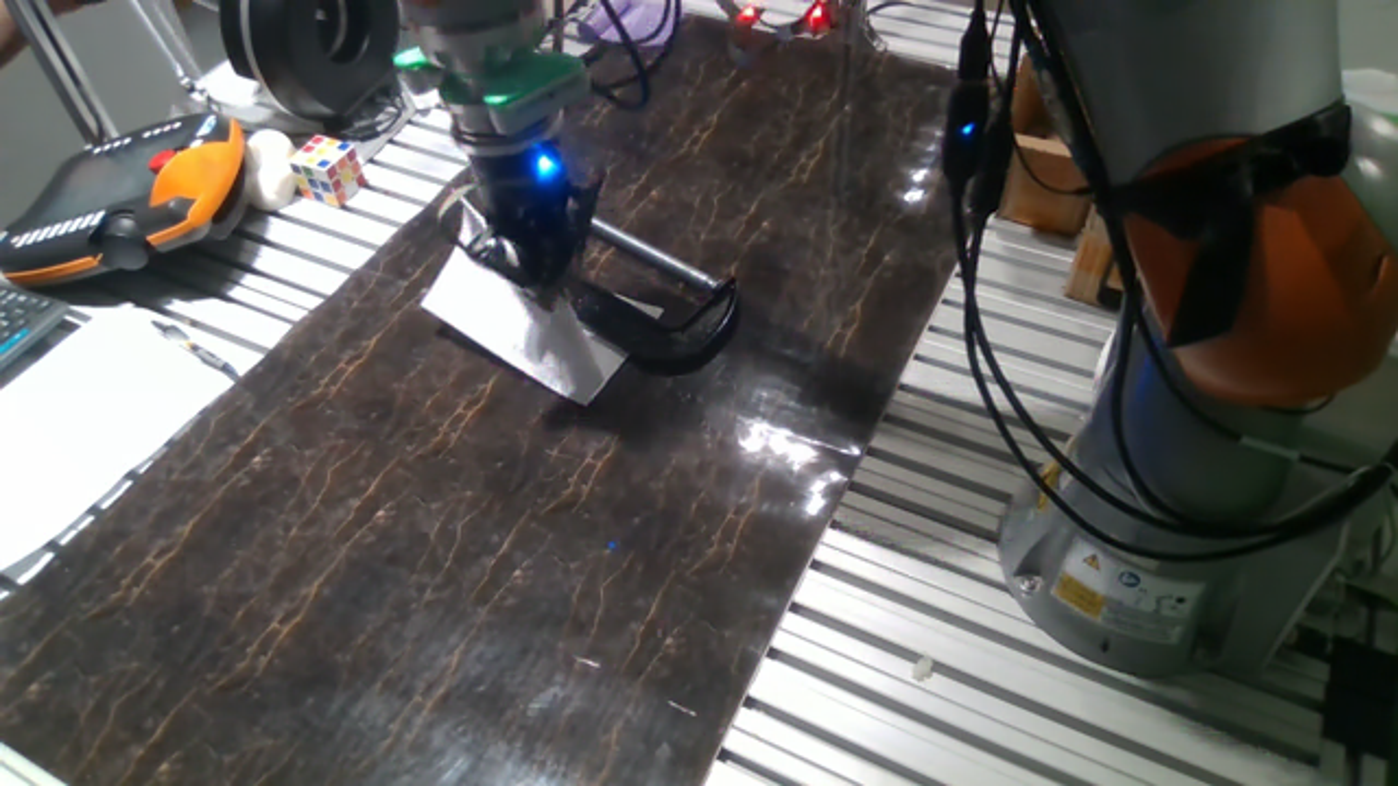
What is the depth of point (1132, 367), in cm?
67.6
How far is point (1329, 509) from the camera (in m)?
0.650
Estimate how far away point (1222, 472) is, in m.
0.634
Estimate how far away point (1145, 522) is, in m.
0.656
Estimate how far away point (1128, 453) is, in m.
0.662
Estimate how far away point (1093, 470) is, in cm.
68.5
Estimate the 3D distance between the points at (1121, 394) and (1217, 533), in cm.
10.7
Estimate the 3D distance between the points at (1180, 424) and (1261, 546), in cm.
9.1
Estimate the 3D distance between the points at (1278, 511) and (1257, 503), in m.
0.015
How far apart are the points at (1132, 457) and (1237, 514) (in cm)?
6.9
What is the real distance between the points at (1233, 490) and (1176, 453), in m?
0.039
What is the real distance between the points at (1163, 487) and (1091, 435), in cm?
6.3
